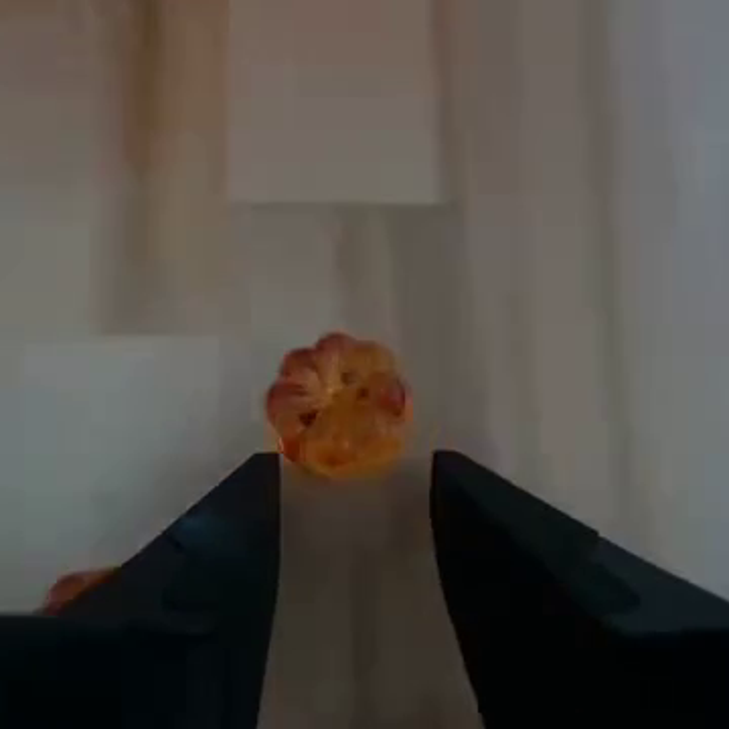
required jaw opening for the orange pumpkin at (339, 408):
2.4 cm
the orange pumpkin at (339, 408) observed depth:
10.7 cm
